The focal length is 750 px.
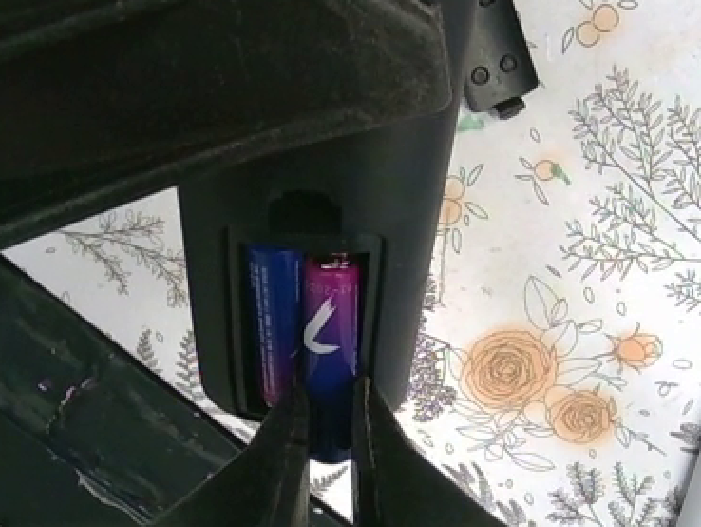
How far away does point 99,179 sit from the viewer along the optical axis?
0.344 ft

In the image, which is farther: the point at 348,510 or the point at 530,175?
the point at 348,510

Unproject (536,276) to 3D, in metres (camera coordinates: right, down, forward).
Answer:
(0.077, 0.006, 0.311)

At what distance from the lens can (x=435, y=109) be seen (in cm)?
10.5

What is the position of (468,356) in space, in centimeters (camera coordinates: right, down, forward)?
(5.1, 4.1, 32.4)

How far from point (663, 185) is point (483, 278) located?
0.079m

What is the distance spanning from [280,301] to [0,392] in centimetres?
25.8

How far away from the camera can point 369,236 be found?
0.404 feet

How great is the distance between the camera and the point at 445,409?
0.332 meters

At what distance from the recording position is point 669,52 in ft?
0.923

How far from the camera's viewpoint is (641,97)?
287 mm

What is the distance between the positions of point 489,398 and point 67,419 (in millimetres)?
194

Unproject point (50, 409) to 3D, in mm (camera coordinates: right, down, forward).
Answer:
(-138, 68, 338)

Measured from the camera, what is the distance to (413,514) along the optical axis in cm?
8.3

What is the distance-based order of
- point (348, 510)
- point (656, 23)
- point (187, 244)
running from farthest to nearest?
point (348, 510) → point (656, 23) → point (187, 244)

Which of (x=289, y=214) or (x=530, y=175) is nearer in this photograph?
(x=289, y=214)

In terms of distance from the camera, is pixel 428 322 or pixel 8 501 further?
pixel 8 501

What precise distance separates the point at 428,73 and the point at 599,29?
0.205 metres

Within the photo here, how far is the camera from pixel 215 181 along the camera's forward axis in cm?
12.0

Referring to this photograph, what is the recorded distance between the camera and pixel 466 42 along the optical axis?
0.358 feet

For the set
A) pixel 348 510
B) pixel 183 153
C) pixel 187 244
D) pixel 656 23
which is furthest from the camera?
pixel 348 510

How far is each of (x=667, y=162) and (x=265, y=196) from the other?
224 millimetres
